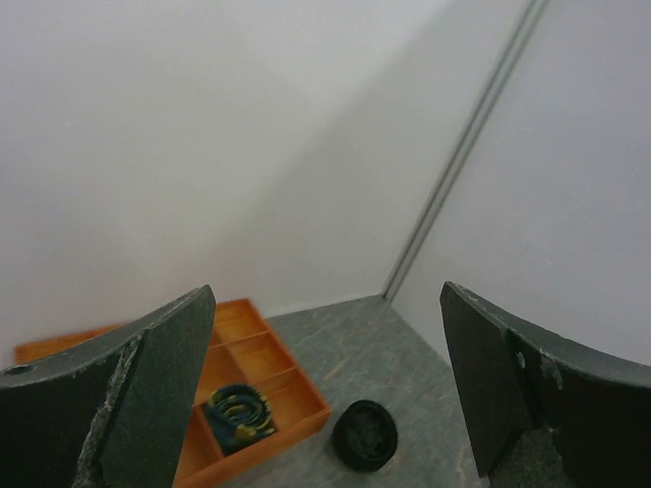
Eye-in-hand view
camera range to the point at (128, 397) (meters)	0.086
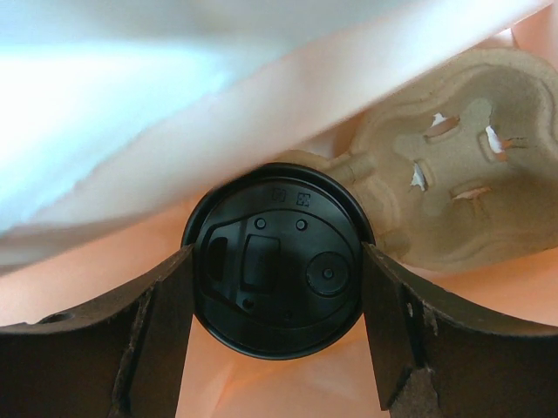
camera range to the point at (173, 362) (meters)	0.107
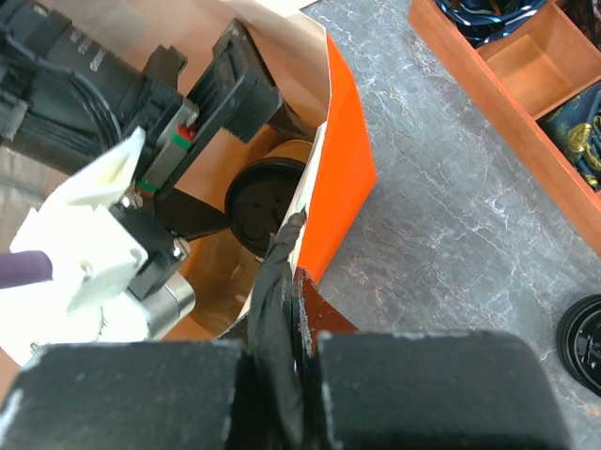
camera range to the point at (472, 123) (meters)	0.385
